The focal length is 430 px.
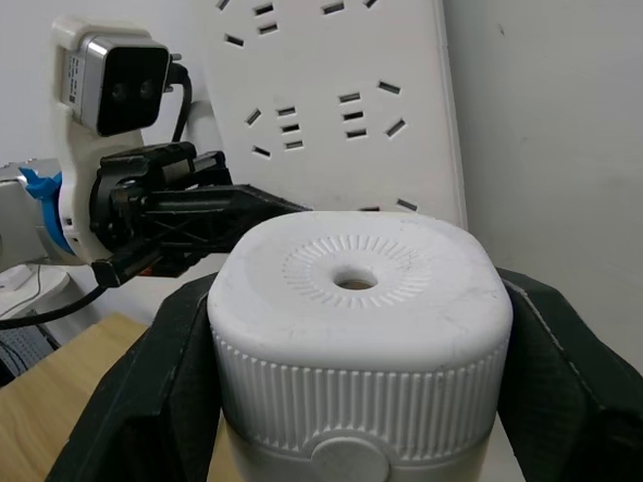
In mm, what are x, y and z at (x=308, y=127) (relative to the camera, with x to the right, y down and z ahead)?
(-5, -41, 154)

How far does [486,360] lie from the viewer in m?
0.07

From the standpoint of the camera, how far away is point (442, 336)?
0.213ft

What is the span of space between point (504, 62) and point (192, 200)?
131 millimetres

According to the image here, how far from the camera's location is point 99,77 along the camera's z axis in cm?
16.4

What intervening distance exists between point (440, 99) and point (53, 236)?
0.610ft

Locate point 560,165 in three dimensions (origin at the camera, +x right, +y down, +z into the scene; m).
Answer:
(0.095, -0.030, 0.168)

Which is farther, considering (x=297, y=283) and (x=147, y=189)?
(x=147, y=189)

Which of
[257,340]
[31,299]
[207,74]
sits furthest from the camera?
[31,299]

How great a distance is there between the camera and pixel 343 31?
5.39 inches

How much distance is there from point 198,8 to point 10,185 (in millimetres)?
134

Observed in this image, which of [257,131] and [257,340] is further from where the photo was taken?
[257,131]

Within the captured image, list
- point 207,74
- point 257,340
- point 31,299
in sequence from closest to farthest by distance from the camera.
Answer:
point 257,340 → point 207,74 → point 31,299

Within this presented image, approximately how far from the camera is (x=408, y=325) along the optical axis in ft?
0.22

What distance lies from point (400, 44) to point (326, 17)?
2.5 centimetres

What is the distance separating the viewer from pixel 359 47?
0.453 feet

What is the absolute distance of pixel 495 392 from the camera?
7.3 centimetres

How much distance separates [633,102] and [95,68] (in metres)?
0.20

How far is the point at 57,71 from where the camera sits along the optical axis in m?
0.17

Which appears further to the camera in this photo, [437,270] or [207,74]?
[207,74]

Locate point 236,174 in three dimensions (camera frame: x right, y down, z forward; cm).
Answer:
(-3.4, -2.6, 17.0)

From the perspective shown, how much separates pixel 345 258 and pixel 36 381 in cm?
59.9

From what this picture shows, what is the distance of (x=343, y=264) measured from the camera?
93 millimetres
